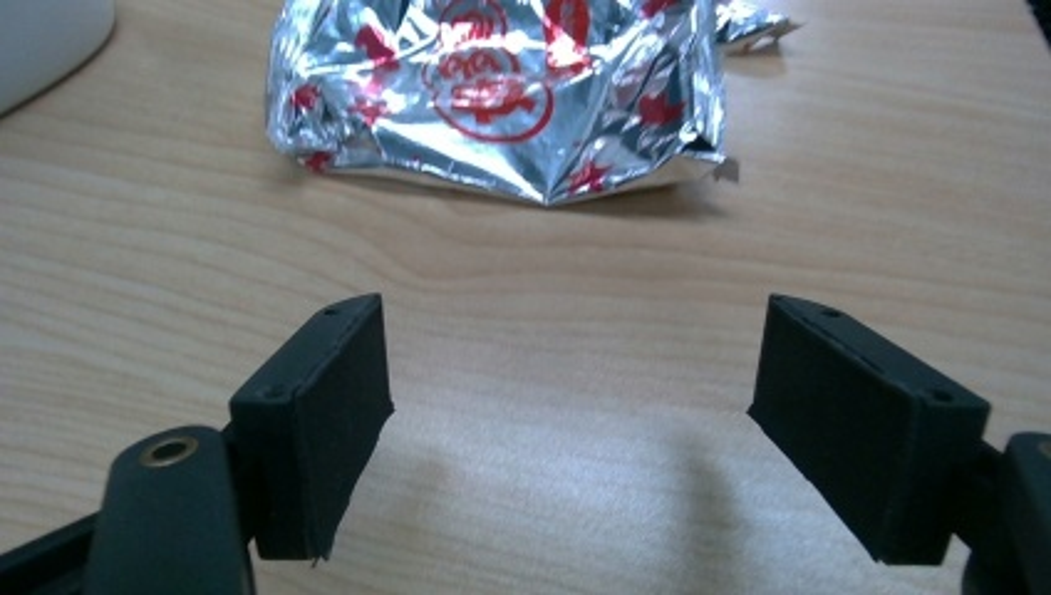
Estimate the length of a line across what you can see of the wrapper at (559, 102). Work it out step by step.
True size ≈ 14.1 cm
Edges: (266, 102), (725, 102)
Apparent size = 725 − 266 = 459 px
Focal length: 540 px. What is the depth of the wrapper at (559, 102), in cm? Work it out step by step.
Depth = focal length × true size / apparent size = 540 × 14.1 / 459 = 16.6 cm
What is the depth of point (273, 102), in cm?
17.0
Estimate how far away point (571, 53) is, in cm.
17.2
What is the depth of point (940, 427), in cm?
6.4
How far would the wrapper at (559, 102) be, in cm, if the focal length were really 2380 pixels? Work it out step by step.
Depth = focal length × true size / apparent size = 2380 × 14.1 / 459 = 73.1 cm
